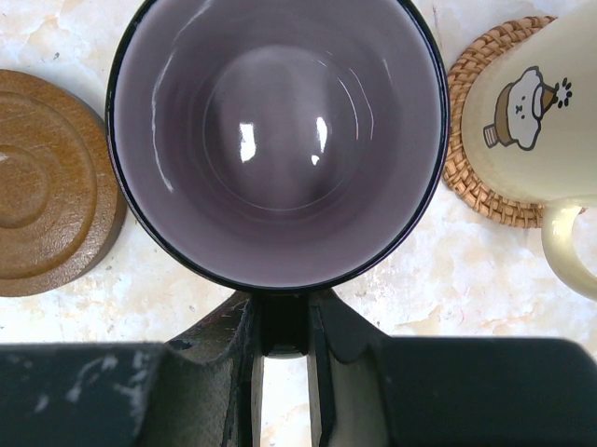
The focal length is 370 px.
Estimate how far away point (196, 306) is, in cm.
19.4
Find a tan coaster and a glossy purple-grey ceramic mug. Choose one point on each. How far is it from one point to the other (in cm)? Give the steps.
Tan coaster: pixel (62, 207), depth ≈ 17.7 cm
Glossy purple-grey ceramic mug: pixel (278, 126), depth ≈ 12.8 cm
Difference across the image ≈ 11.1 cm
Depth difference = 17.7 − 12.8 = 4.9 cm
Total distance = √(difference across the image² + depth difference²) = √(11.1² + 4.9²) = 12.1 cm
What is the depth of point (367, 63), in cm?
11.0
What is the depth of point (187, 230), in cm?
10.1
